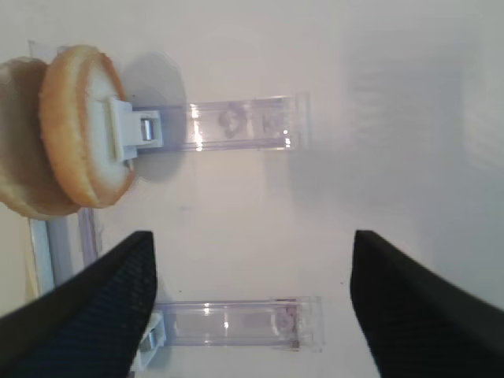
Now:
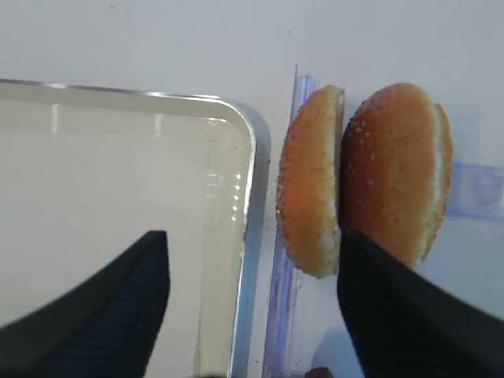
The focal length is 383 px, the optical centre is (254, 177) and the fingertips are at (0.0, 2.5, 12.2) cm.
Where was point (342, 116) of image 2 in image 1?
[32, 81]
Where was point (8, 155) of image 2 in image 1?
out of view
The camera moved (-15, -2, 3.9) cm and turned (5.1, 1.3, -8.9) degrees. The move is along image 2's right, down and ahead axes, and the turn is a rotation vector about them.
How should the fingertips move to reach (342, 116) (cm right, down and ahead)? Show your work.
Same point in image 1: (32, 81)
Lens distortion: small
Corrected for the turn = (32, 81) rotated by (-5.1, -1.3, 8.9) degrees = (40, 82)
Disparity in x = 40 - 342 = -302 px
Pixels from centre = 40 - 254 = -214 px
Depth = (focal length · move right - pixels from centre · move ahead) / disparity = (383 · (-15) - (-214) · 3.9) / (-302) = (-5745 - (-834.6)) / (-302) = -4910.4 / (-302) = 16.3 cm
Right of the camera = (x - centre x) · depth / focal length = (342 - 254) · 16.3 / 383 = 3.7 cm
Down from the camera = (y - centre y) · depth / focal length = (116 - 177) · 16.3 / 383 = -2.6 cm
Offset = (right, down, depth) - fingertips = (3.7, -2.6, 16.3) - (0.0, 2.5, 12.2) = (3.7, -5.1, 4.1) cm
Would closing now pinch that exact spot? no
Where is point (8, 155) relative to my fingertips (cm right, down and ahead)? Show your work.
Same point in image 1: out of view, so can't triangulate
Estimated depth ≈ 27.7 cm
Right of the camera ≈ -17.6 cm
Down from the camera ≈ -1.5 cm
Offset = (right, down, depth) - fingertips = (-17.6, -1.5, 27.7) - (0.0, 2.5, 12.2) = (-17.6, -4.0, 15.5) cm
Would closing now pinch that exact spot? no
